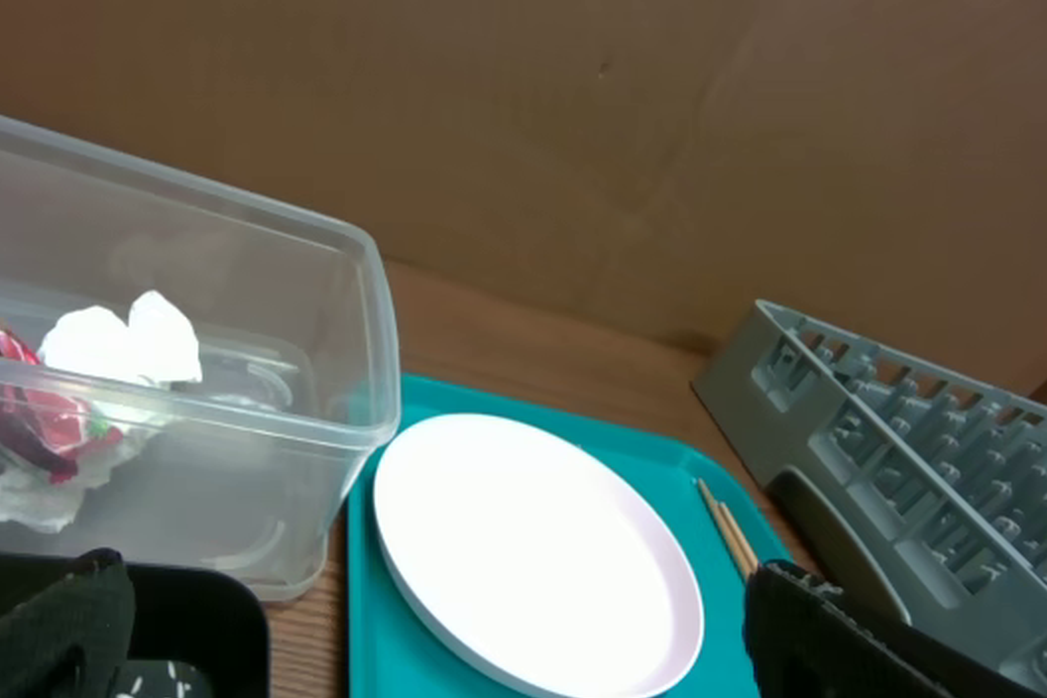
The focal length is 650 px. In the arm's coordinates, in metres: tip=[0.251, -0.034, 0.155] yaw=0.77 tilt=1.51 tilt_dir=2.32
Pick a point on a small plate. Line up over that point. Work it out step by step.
Small plate: pixel (540, 566)
Spot straight below the gripper: below the image
Error right in the image ~ 0.120 m
Error up in the image ~ 0.175 m
Image right, in the arm's axes = (cos(yaw), sin(yaw)) = (cos(0.77), sin(0.77)) = (0.718, 0.696)
Image up, in the arm's axes = (-sin(yaw), cos(yaw)) = (-0.696, 0.718)
Move = error right * image right + error up * image up = 0.120 * (0.718, 0.696) + 0.175 * (-0.696, 0.718) = (-0.036, 0.209) m
New position = tip + move = (0.251, -0.034) + (-0.036, 0.209) = (0.215, 0.175) m
Distance to move = sqrt((-0.036)**2 + 0.209**2) = 0.212 m
Lined up already (within 0.02 m)? 0.212 >= 0.02, so no
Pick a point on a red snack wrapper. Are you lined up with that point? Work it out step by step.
Red snack wrapper: pixel (46, 425)
Spot straight below the gripper: below the image
Error right in the image ~ -0.099 m
Error up in the image ~ 0.097 m
Image right, in the arm's axes = (cos(yaw), sin(yaw)) = (cos(0.77), sin(0.77)) = (0.718, 0.696)
Image up, in the arm's axes = (-sin(yaw), cos(yaw)) = (-0.696, 0.718)
Move = error right * image right + error up * image up = -0.099 * (0.718, 0.696) + 0.097 * (-0.696, 0.718) = (-0.139, 0.001) m
New position = tip + move = (0.251, -0.034) + (-0.139, 0.001) = (0.112, -0.033) m
Distance to move = sqrt((-0.139)**2 + 0.001**2) = 0.139 m
Lined up (within 0.02 m)? 0.139 >= 0.02, so no
